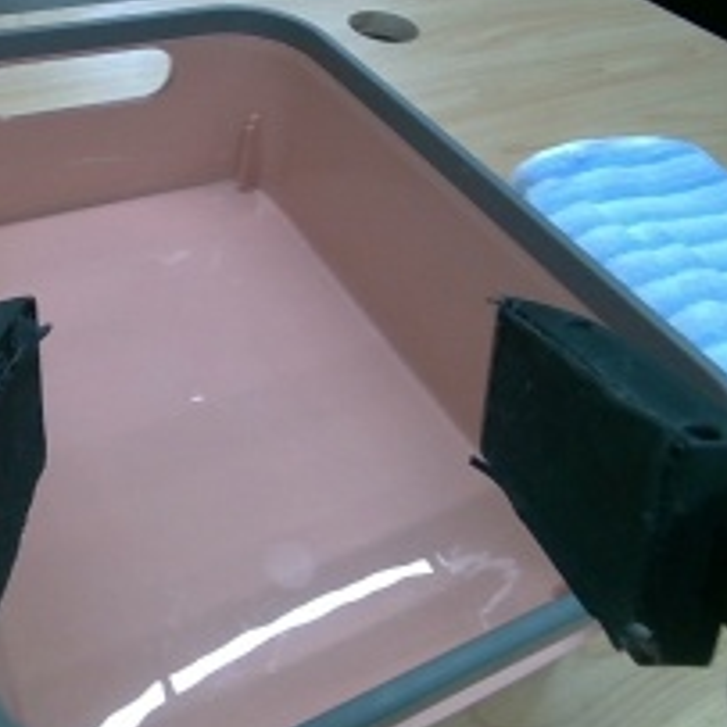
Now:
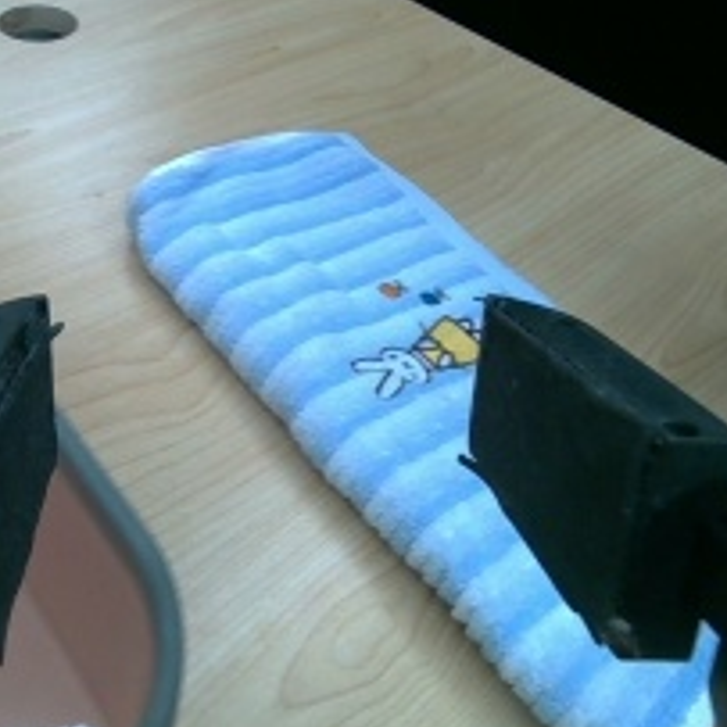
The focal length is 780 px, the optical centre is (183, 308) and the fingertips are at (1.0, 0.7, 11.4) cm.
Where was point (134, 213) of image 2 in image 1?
[521, 185]
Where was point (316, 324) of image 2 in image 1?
[702, 292]
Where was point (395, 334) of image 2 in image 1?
out of view
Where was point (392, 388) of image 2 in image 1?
out of view
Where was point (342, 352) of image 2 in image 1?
out of view
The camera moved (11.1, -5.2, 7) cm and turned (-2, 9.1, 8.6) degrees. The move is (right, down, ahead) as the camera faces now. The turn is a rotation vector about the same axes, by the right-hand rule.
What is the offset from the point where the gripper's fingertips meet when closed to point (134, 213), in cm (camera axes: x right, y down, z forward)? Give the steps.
In image 1: (521, 185)
Lens distortion: small
With the camera's turn undone = (521, 185) rotated by (2, -9.1, -8.6) degrees = (362, 126)
Parallax in x = 362 - 134 = 228 px
Pixels from centre = 362 - 183 = 179 px
Depth = (focal length * move right - pixels from centre * move ahead) / parallax = (780 * 11.1 - 179 * 7) / 228 = (8658 - 1253) / 228 = 7405 / 228 = 32.5 cm
Right of the camera = (x - centre x) * depth / focal length = (134 - 183) * 32.5 / 780 = -2.0 cm
Down from the camera = (y - centre y) * depth / focal length = (213 - 308) * 32.5 / 780 = -4.0 cm
From the fingertips = (right, down, depth) - fingertips = (-2.0, -4.0, 32.5) - (1.0, 0.7, 11.4) = (-3.0, -4.7, 21.1) cm
Between the fingers? no
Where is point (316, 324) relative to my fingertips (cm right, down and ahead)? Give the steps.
In image 1: (702, 292)
Lens distortion: small
With the camera's turn undone = (702, 292) rotated by (2, -9.1, -8.6) degrees = (531, 205)
Parallax in x = 531 - 316 = 215 px
Pixels from centre = 531 - 183 = 348 px
Depth = (focal length * move right - pixels from centre * move ahead) / parallax = (780 * 11.1 - 348 * 7) / 215 = (8658 - 2436) / 215 = 6222 / 215 = 28.9 cm
Right of the camera = (x - centre x) * depth / focal length = (316 - 183) * 28.9 / 780 = 4.9 cm
Down from the camera = (y - centre y) * depth / focal length = (324 - 308) * 28.9 / 780 = 0.6 cm
From the fingertips = (right, down, depth) - fingertips = (4.9, 0.6, 28.9) - (1.0, 0.7, 11.4) = (3.9, -0.1, 17.5) cm
Between the fingers? no
